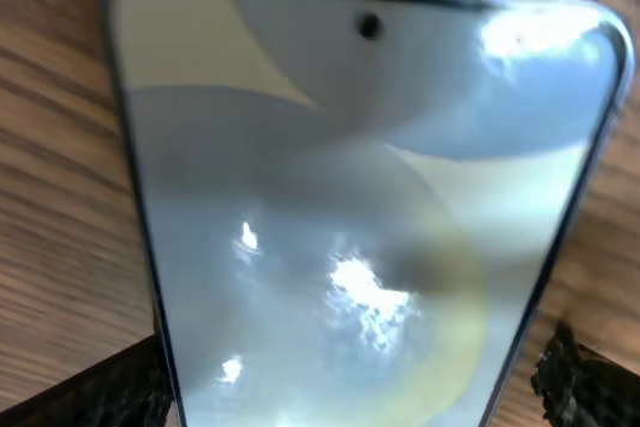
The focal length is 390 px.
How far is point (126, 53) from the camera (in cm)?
6.4
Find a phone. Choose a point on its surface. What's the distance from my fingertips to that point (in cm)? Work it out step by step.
Where the fingertips would meet: pixel (362, 357), depth ≈ 9.5 cm
Phone: pixel (363, 134), depth ≈ 6.9 cm
Ahead = object depth - fingertip depth = 6.9 - 9.5 = -2.6 cm
Right of the fingertips ≈ 0.0 cm
Down from the fingertips ≈ -4.8 cm
Straight-line distance = √(ahead² + right² + down²) = √((-2.6)² + 0.0² + (-4.8)²) = 5.5 cm
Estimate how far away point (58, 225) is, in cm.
8.1
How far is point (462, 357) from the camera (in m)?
0.093
